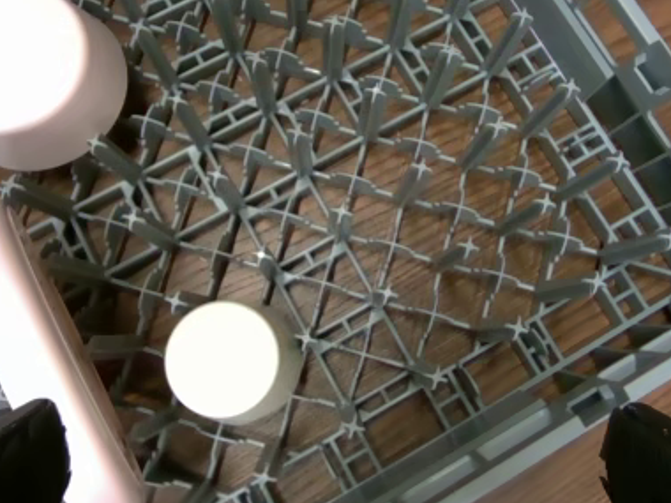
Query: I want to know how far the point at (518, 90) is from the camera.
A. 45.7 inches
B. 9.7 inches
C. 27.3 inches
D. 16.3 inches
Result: D.
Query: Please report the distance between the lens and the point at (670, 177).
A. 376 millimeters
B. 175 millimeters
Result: A.
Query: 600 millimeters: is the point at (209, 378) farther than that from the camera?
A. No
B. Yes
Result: A.
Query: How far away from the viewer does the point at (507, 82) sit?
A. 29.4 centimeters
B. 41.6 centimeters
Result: B.
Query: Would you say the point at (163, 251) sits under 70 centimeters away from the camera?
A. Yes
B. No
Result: A.
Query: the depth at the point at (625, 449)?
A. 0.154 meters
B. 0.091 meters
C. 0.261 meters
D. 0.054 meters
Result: B.
